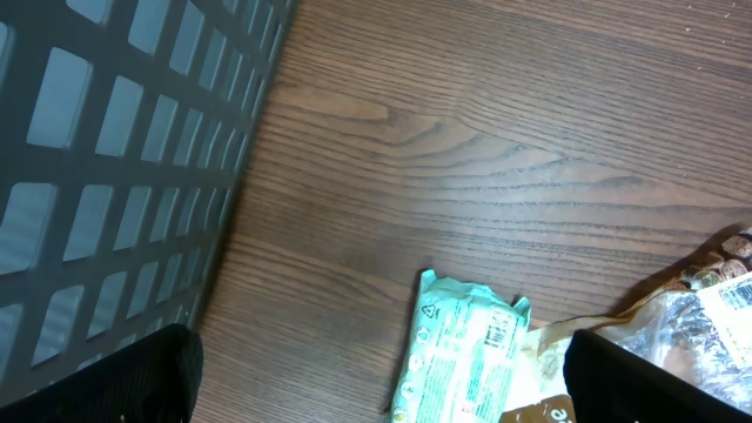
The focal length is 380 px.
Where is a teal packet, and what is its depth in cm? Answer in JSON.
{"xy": [468, 329], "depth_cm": 25.7}
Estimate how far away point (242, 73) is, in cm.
23.2
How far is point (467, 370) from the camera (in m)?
0.26
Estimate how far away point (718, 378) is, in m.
0.23
